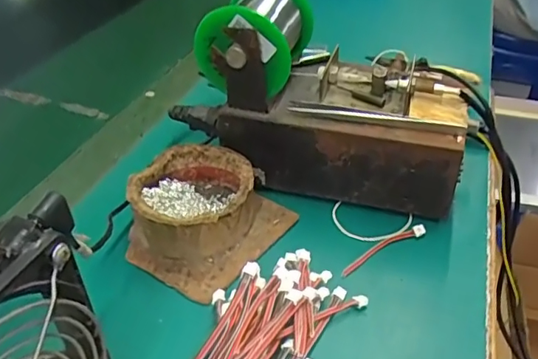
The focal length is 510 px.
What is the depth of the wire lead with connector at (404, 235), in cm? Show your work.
Endpoints: (343, 270), (425, 227)
Physical span ≈ 6.5 cm
Span in pixels = √((425 − 343)² + (270 − 227)²) = 93 px
Distance = focal length × physical span / span in pixels = 510 × 6.5 / 93 = 35.6 cm
